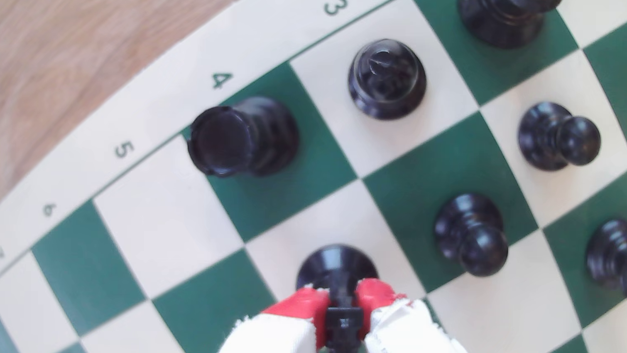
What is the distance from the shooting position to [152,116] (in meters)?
0.143

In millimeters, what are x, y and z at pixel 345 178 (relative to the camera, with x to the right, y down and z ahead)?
(8, 0, 136)

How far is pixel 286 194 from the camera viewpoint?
139 mm

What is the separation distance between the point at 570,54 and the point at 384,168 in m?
0.064

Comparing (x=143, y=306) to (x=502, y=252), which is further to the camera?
(x=143, y=306)

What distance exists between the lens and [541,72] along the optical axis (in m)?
0.125

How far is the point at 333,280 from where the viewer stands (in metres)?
0.127

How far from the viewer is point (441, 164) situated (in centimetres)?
13.2

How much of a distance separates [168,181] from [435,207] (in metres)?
0.075

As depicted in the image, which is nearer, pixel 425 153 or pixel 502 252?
pixel 502 252

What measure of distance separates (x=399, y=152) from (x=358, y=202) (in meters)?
0.017

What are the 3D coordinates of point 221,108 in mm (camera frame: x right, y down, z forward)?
(-19, -14, 106)

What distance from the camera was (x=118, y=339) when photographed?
15.2cm

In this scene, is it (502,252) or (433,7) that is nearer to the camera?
(502,252)

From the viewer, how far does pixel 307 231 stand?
139mm

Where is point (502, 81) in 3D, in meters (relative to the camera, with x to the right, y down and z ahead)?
(0.051, -0.026, 0.127)

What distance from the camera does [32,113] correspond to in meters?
0.150

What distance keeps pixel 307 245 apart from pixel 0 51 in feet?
0.437

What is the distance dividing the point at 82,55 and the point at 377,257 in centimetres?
11.0

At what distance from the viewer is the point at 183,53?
5.49 inches

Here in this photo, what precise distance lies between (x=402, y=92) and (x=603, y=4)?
0.257 feet
